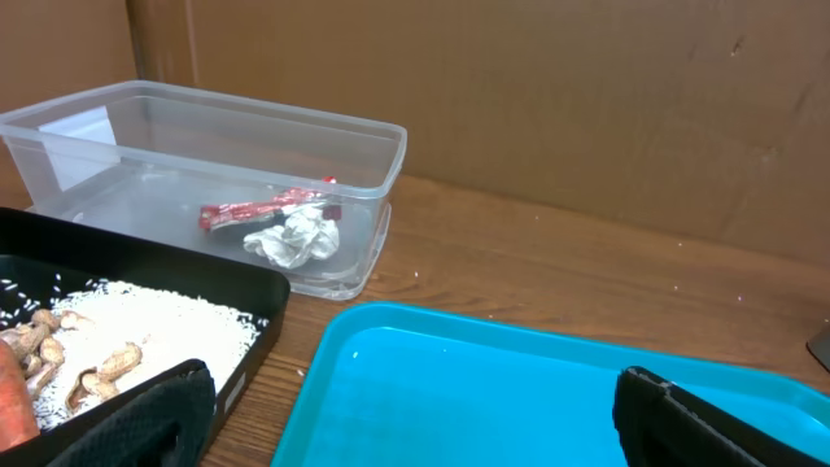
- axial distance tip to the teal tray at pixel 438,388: 15 centimetres.
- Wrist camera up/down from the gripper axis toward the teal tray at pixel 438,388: Down.
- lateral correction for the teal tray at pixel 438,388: Right.
